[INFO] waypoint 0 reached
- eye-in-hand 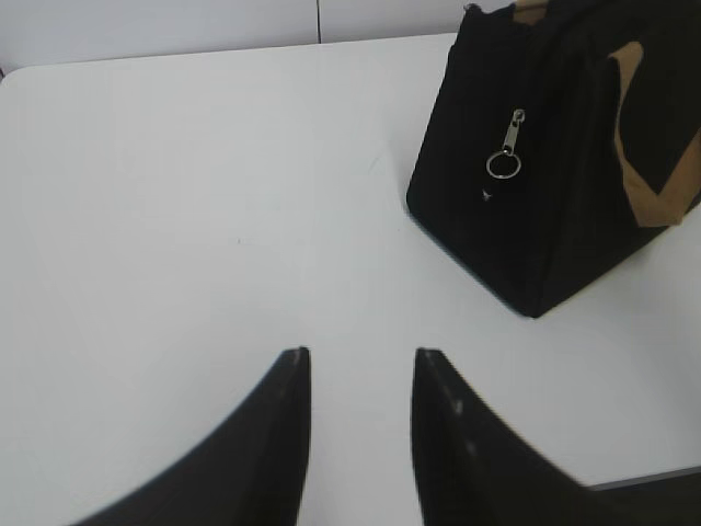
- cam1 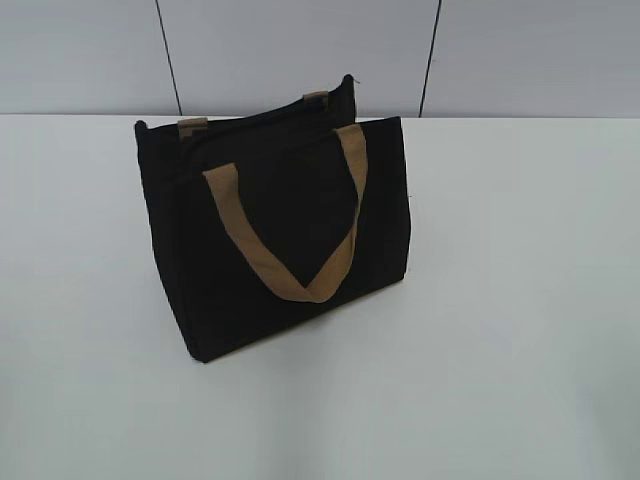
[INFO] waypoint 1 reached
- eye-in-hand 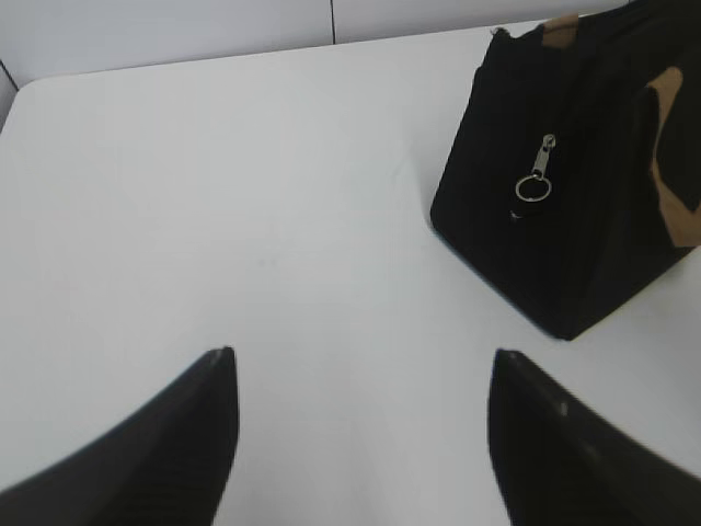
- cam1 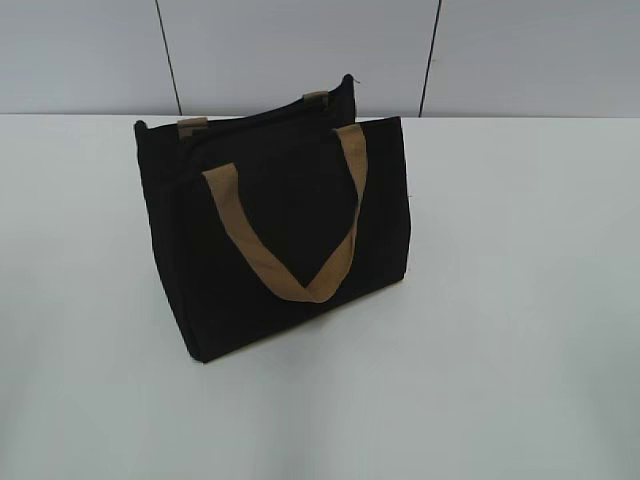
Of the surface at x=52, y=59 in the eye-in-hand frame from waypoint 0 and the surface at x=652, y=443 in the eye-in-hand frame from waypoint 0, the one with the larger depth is the surface at x=52, y=59 in the eye-in-hand frame from waypoint 0.
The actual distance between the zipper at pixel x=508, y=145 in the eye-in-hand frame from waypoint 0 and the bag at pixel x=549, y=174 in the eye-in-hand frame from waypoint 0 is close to 36 mm.
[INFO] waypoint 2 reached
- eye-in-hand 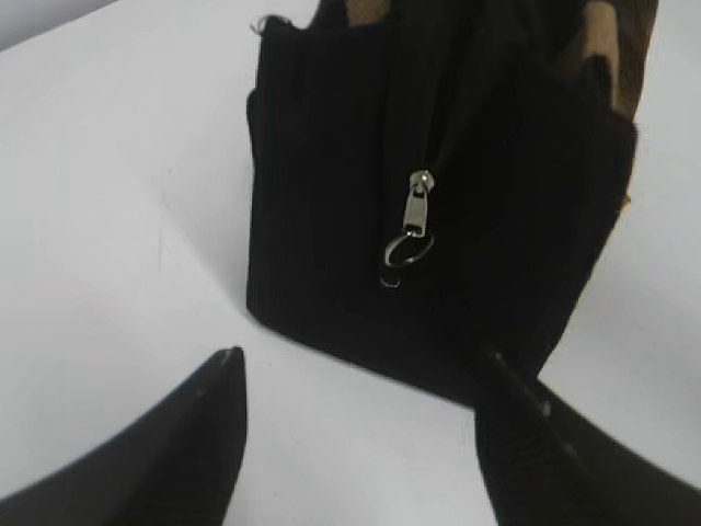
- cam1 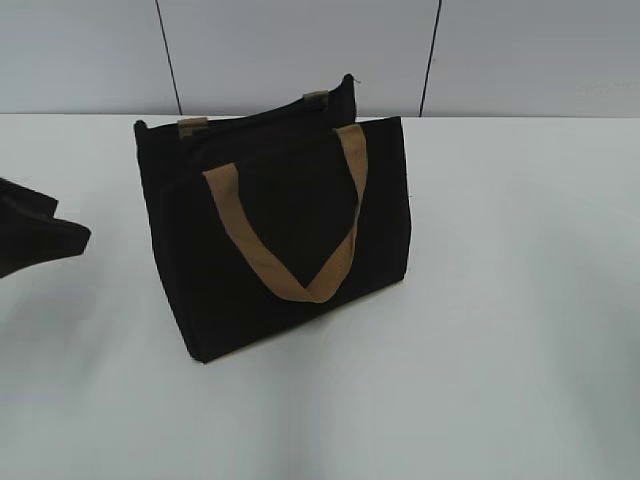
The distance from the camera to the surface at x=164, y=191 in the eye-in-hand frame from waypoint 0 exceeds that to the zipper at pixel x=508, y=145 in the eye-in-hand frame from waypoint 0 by 145 mm.
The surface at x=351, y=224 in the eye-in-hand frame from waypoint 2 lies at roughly 227 mm from the camera.
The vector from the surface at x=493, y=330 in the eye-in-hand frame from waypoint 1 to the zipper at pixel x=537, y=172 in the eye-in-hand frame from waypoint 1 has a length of 130 mm.
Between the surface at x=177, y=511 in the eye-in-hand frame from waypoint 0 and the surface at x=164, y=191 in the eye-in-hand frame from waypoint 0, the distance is 502 mm.
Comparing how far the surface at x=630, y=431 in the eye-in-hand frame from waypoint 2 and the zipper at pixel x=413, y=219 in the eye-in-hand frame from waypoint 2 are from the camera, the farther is the surface at x=630, y=431 in the eye-in-hand frame from waypoint 2.
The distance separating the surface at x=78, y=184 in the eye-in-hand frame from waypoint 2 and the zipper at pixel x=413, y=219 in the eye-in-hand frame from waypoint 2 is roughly 257 mm.
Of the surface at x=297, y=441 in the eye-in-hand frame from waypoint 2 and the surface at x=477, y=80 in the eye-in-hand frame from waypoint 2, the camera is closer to the surface at x=477, y=80 in the eye-in-hand frame from waypoint 2.
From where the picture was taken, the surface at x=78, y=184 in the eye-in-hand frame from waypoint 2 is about 363 mm away.
